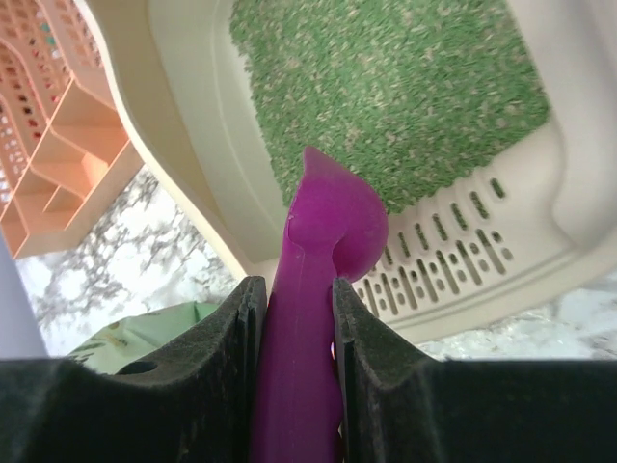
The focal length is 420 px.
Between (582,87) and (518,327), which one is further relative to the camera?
(518,327)

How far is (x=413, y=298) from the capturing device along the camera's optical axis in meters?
0.240

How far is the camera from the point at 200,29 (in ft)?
1.281

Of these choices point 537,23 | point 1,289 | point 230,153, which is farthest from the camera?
point 1,289

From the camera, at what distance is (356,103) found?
333 mm

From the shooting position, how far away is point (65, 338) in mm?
759

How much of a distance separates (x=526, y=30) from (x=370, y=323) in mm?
142

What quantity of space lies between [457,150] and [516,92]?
51 mm

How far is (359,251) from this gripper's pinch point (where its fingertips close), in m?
0.045

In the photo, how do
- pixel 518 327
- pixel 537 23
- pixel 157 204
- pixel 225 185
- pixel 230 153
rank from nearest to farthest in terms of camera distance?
pixel 537 23 → pixel 518 327 → pixel 225 185 → pixel 230 153 → pixel 157 204

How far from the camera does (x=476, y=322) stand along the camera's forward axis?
0.739ft

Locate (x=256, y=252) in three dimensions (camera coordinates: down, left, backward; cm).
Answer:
(1.6, 3.9, -31.8)

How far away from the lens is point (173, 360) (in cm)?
7.7

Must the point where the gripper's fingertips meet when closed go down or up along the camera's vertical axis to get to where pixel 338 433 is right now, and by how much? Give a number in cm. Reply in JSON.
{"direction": "down", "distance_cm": 2.7}

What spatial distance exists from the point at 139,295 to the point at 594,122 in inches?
22.15

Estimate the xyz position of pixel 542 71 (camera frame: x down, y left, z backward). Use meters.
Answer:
(-0.065, -0.096, -0.168)

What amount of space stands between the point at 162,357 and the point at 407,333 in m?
0.191

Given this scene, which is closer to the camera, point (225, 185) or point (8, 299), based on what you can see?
point (225, 185)

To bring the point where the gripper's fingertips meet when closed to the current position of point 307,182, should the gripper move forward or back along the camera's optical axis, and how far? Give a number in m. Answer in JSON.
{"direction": "forward", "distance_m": 0.043}

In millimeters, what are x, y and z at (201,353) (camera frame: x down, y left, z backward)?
(24, 21, -82)

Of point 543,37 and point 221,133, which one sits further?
point 221,133

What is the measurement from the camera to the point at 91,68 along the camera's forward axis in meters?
0.446

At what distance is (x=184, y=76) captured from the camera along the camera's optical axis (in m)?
0.364

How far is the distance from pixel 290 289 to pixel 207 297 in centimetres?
37.8

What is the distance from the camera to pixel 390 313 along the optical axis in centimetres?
24.6

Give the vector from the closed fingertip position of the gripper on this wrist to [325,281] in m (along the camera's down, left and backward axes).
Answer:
(-0.003, -0.009, 0.005)

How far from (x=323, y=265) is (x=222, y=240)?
158 mm
